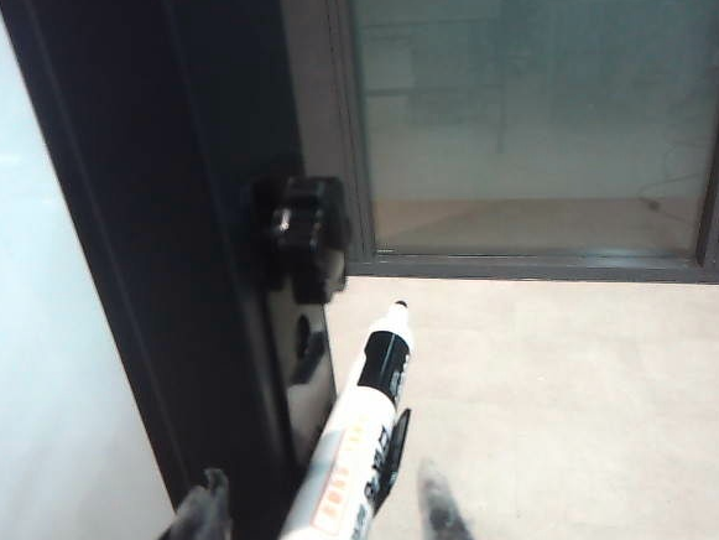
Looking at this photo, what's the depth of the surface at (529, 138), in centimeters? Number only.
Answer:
167.5
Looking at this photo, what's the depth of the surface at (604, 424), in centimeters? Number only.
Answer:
126.8
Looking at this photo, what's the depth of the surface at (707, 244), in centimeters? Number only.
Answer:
169.5
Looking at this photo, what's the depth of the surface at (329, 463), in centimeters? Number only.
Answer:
10.8
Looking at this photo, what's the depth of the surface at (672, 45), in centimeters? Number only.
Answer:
148.1
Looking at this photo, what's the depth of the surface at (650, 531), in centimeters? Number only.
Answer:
102.0
